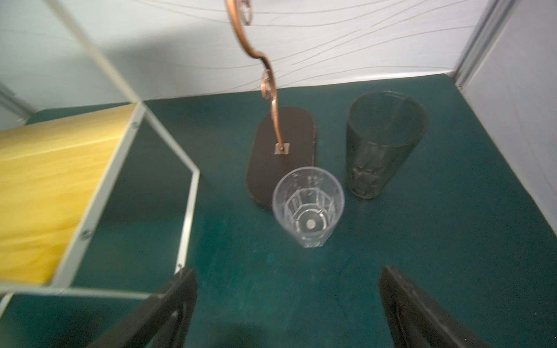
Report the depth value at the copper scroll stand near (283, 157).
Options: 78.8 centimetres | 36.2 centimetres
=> 36.2 centimetres
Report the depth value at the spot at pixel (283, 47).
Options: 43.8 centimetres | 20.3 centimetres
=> 43.8 centimetres
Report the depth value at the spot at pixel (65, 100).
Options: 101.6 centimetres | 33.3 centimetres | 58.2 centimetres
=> 58.2 centimetres
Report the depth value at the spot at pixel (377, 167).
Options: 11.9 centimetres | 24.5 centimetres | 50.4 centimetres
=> 24.5 centimetres
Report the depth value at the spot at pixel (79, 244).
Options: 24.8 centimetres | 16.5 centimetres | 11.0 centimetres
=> 16.5 centimetres
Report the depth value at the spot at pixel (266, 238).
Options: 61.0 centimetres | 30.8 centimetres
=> 30.8 centimetres
